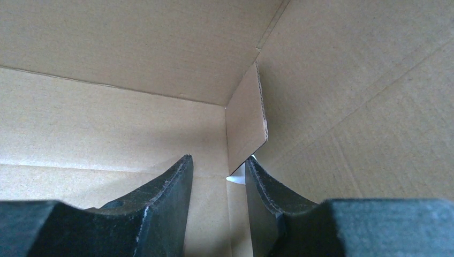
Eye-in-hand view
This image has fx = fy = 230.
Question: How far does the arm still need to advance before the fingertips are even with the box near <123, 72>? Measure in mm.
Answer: 45

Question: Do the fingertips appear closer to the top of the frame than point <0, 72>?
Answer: no

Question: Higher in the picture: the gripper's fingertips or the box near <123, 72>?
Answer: the box near <123, 72>

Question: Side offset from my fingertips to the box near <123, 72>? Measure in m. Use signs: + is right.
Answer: -0.061

